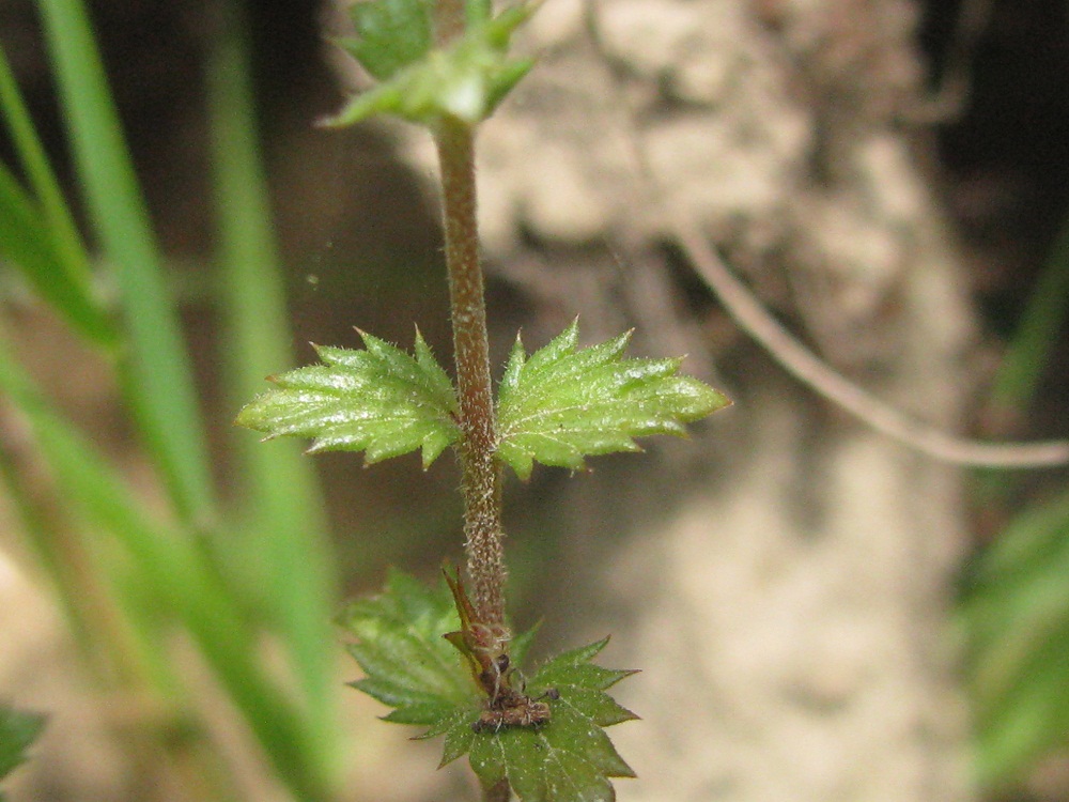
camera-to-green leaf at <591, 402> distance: 6.0 centimeters
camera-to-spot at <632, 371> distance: 6.0 centimeters
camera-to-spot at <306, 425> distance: 5.8 centimeters
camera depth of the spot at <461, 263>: 5.4 centimeters
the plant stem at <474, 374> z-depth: 5.7 centimeters
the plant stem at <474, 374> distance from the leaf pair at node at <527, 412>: 0.4 centimeters
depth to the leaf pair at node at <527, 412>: 6.1 centimeters
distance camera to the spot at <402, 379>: 6.0 centimeters
